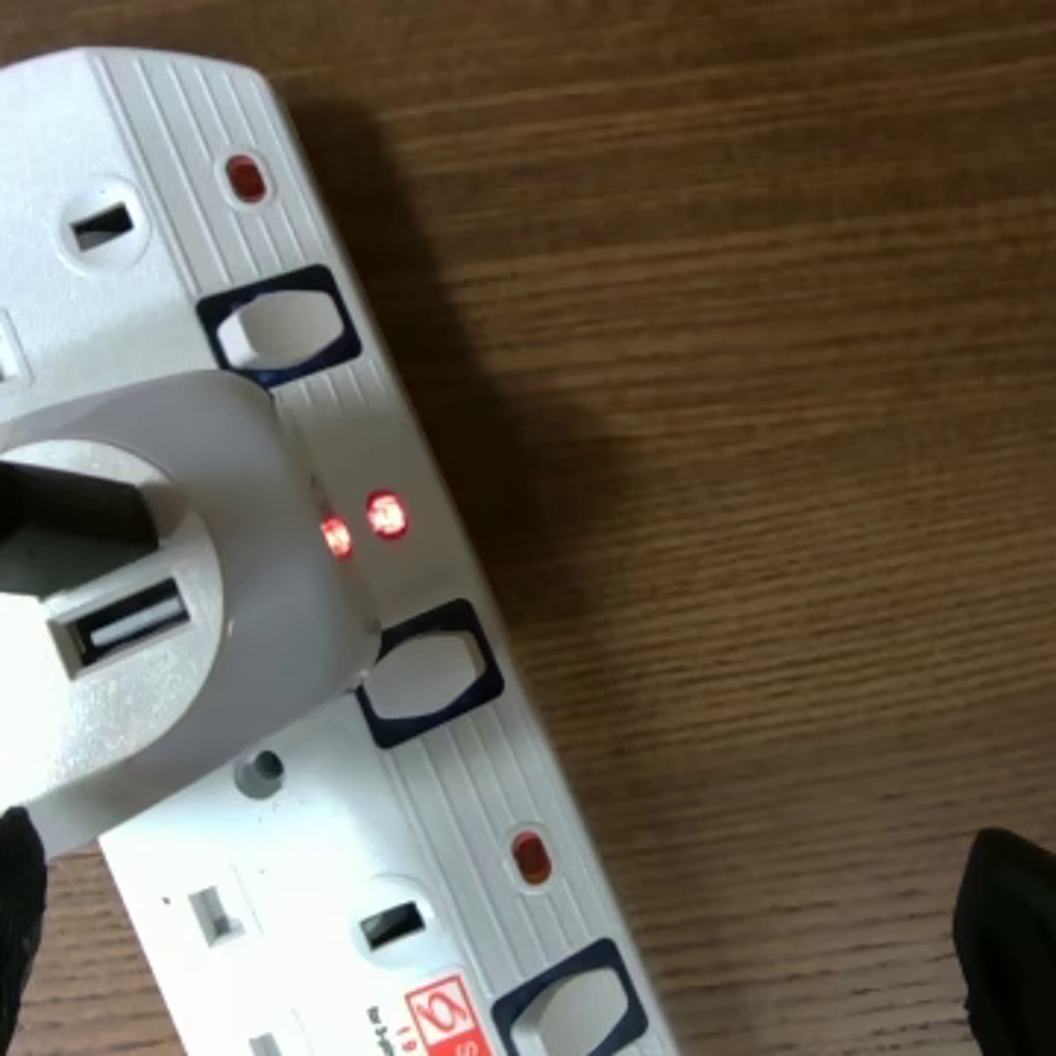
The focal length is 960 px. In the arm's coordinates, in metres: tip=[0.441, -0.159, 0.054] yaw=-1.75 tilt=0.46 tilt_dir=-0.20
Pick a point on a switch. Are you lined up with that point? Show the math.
Switch: at (280, 332)
Going straight down, the gripper lands at: (499, 774)
Gap right in the picture ≈ -0.032 m
Gap up in the picture ≈ 0.064 m
Picture right, in the arm's axes = (cos(yaw), sin(yaw)) = (cos(-1.75), sin(-1.75)) = (-0.178, -0.984)
Picture up, in the arm's axes = (-sin(yaw), cos(yaw)) = (0.984, -0.178)
Move = gap right × picture right + gap up × picture up = -0.032 × (-0.178, -0.984) + 0.064 × (0.984, -0.178) = (0.069, 0.020) m
Goal = tip + move = (0.441, -0.159) + (0.069, 0.020) = (0.510, -0.139) m
Length of the move = √(0.069² + 0.020²) = 0.072 m
Lined up (within 0.02 m)? 0.072 ≥ 0.02, so no
